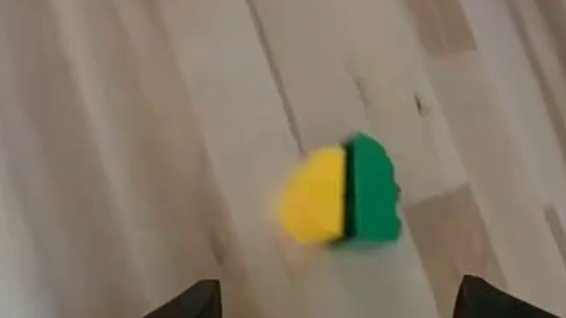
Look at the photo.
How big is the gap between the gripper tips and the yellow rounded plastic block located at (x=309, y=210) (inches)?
4.3
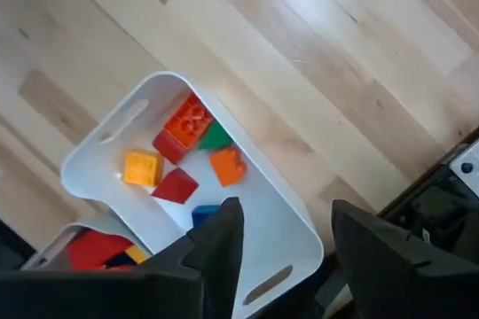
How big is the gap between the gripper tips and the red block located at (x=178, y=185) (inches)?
8.5
